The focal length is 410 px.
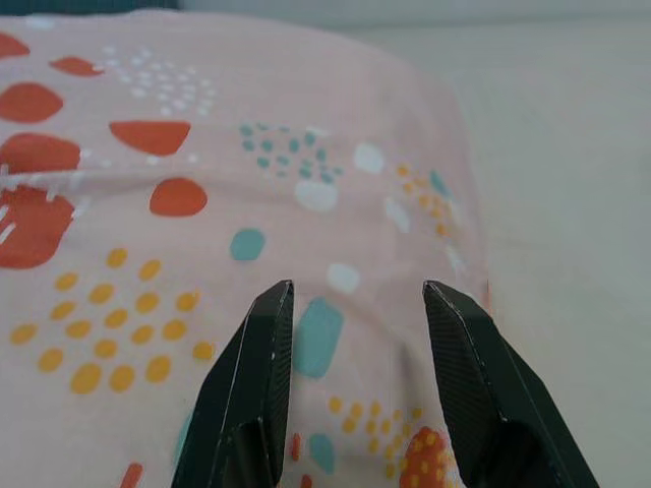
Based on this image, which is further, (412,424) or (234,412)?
(412,424)

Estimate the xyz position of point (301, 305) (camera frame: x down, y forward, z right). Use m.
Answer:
(0.022, 0.136, -0.009)

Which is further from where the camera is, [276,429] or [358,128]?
[358,128]

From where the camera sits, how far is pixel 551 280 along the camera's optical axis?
0.271m

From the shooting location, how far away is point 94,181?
0.146 metres

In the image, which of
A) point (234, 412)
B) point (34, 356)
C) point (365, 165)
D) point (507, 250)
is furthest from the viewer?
point (507, 250)

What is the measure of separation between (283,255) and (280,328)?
0.058 metres

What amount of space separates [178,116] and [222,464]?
0.151 m

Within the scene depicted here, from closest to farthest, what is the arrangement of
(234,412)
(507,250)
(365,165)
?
(234,412), (365,165), (507,250)

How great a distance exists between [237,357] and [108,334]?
2.40 inches

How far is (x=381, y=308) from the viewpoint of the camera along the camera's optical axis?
145 millimetres

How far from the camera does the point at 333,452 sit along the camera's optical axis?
0.119 metres

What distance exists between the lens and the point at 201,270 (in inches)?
5.29

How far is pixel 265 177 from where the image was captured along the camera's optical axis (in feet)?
0.550

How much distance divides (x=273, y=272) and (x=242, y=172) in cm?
4.9

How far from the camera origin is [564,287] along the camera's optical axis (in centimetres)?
26.6

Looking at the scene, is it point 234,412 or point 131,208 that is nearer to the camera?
point 234,412

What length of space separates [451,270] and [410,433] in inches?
3.03

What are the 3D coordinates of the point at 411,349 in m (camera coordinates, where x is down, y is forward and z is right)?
(0.037, 0.140, 0.028)

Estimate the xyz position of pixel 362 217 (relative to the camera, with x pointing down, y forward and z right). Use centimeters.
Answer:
(-0.9, 16.9, 1.4)

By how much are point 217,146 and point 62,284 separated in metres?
0.078

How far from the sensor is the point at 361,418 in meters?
0.123

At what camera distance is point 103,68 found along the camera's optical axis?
0.187 meters
